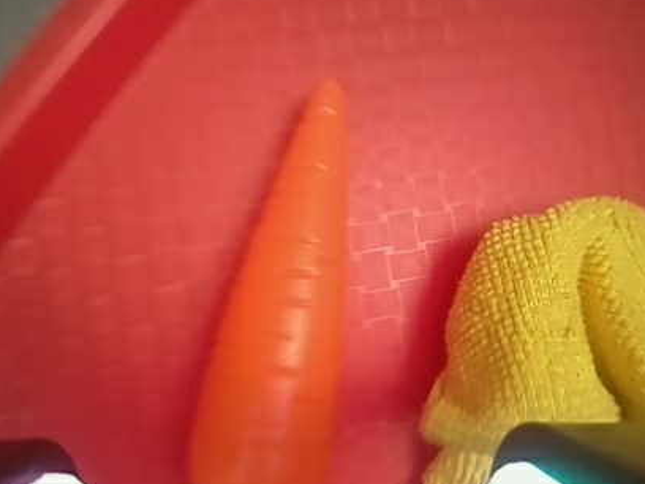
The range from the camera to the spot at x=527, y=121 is 15.5 cm.
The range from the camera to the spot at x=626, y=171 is 15.7 cm.
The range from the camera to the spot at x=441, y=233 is 14.6 cm.
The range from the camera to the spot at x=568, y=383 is 11.4 cm.
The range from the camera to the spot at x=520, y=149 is 15.3 cm.
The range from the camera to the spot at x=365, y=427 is 13.4 cm.
